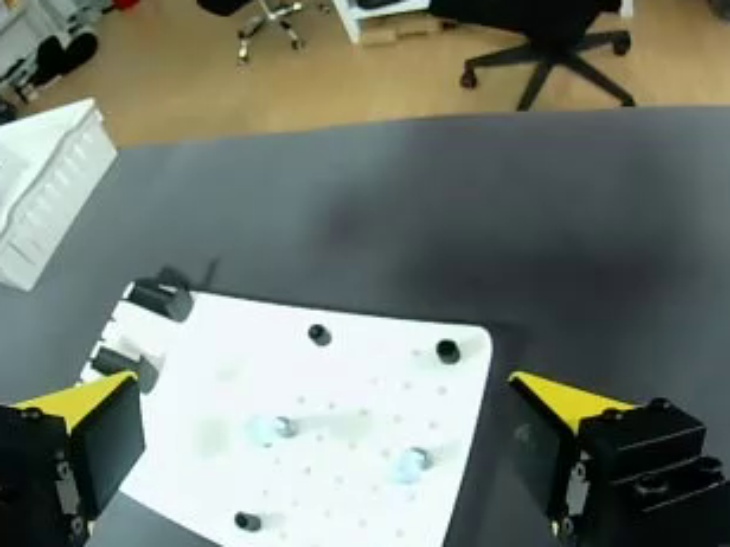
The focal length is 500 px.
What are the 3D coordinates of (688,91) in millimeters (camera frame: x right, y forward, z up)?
(1007, 1235, 521)

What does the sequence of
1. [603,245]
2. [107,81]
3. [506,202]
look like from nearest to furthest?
1. [603,245]
2. [506,202]
3. [107,81]

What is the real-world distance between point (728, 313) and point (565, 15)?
3.370 feet

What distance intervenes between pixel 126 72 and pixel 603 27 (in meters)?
2.79

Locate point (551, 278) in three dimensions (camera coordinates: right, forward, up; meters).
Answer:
(0.110, 0.283, -0.005)

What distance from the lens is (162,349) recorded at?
0.35 m

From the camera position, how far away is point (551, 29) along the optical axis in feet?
3.35

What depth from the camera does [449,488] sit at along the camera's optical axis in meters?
0.23

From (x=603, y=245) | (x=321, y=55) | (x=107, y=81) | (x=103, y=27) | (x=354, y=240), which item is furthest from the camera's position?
(x=103, y=27)

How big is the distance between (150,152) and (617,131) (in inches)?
19.27

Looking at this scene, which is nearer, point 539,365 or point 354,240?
point 539,365

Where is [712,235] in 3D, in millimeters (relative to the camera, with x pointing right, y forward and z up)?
(213, 254, 16)

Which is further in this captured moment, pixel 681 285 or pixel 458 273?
pixel 458 273

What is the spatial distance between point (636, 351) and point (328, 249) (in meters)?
0.22

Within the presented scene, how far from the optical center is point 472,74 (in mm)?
1556

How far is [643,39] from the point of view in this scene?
1.43 m

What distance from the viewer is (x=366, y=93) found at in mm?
1754

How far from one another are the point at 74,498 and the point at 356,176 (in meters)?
0.34

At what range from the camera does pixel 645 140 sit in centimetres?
30.9

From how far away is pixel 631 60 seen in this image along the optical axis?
1.38 m

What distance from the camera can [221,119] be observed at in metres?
2.00

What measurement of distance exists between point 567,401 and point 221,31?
9.908 feet

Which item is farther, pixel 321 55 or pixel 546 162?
pixel 321 55
